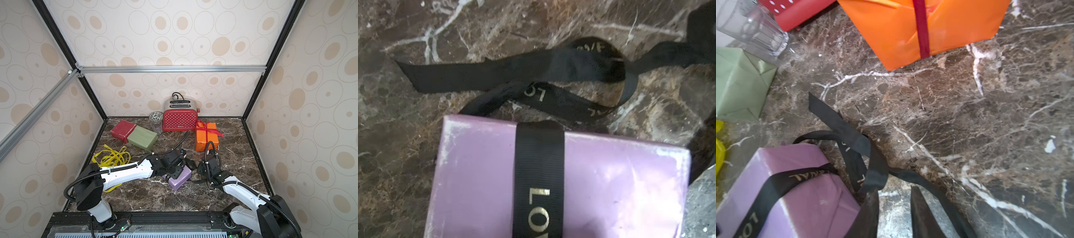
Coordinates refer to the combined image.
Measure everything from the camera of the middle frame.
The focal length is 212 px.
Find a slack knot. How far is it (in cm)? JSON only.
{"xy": [626, 66], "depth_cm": 18.5}
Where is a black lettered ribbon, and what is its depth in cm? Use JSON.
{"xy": [538, 180], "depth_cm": 10.7}
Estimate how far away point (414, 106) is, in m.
0.193
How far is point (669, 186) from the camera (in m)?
0.111
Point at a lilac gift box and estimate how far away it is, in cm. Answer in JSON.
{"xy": [604, 187], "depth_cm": 10.8}
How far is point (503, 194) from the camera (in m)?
0.106
